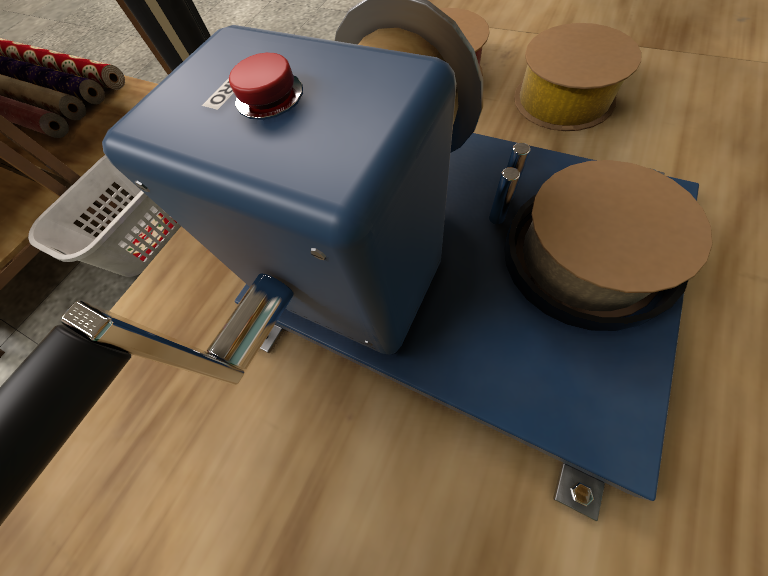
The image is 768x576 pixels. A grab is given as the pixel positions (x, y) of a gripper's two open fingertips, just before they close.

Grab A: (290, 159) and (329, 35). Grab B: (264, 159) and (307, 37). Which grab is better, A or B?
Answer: B

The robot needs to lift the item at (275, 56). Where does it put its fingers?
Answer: [[209, 114], [324, 70]]

